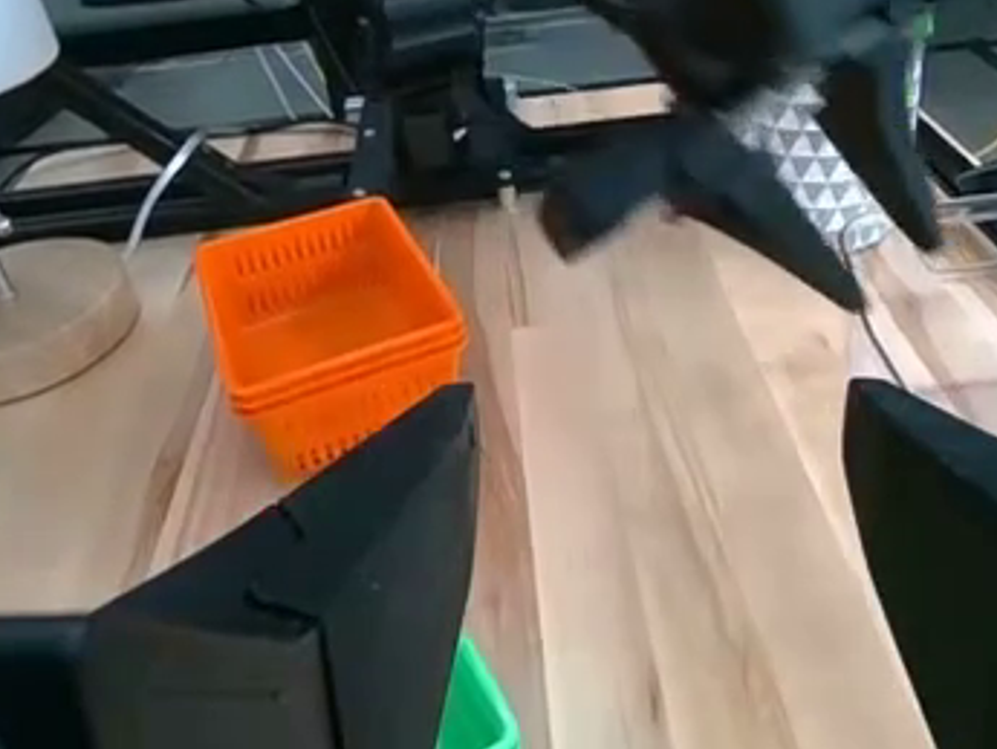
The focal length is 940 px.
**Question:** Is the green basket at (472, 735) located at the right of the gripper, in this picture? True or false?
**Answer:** false

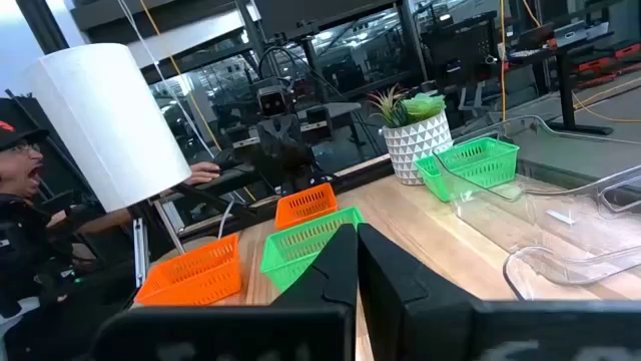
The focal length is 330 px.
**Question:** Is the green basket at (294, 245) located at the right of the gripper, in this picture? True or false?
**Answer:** false

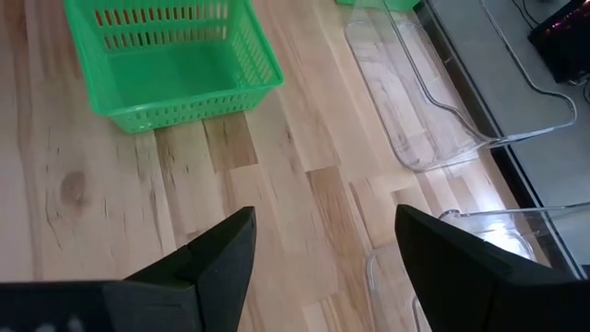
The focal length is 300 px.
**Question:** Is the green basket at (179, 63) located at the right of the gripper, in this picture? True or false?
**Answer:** false

